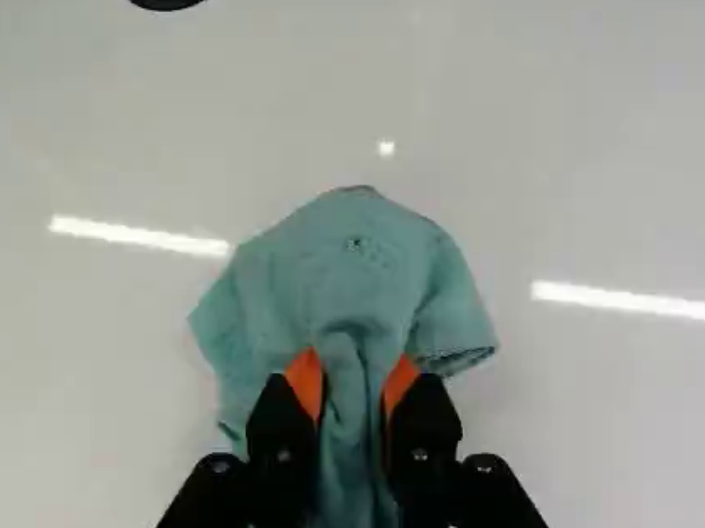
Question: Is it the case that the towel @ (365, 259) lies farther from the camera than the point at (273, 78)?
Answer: No.

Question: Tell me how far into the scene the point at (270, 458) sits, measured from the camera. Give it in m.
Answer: 0.107

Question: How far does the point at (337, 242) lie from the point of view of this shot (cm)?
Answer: 15.2

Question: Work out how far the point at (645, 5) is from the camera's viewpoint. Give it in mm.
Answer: 363

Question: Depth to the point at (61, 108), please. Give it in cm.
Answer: 30.8

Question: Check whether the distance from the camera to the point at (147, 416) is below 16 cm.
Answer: No.

